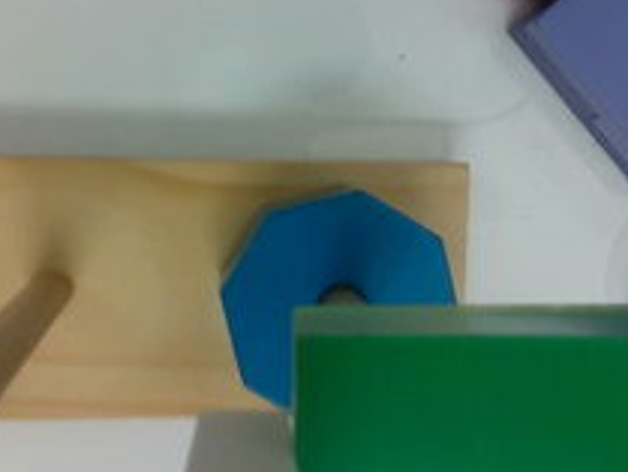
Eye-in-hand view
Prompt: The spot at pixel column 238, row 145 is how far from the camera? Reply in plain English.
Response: Somewhere near 12.4 inches.

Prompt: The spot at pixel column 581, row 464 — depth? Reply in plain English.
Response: Depth: 4.3 inches.

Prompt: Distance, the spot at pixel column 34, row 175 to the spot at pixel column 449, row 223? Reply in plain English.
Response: Around 5.4 inches.

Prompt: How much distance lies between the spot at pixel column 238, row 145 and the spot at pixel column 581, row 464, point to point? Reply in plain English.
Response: About 8.7 inches, straight-line.

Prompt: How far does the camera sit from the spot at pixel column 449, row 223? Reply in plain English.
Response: Roughly 12.2 inches from the viewpoint.

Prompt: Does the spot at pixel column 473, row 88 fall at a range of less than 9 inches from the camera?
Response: no

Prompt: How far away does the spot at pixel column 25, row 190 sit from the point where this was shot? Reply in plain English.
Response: About 11.5 inches from the camera.

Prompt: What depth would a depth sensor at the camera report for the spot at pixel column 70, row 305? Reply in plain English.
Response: Around 11.7 inches.

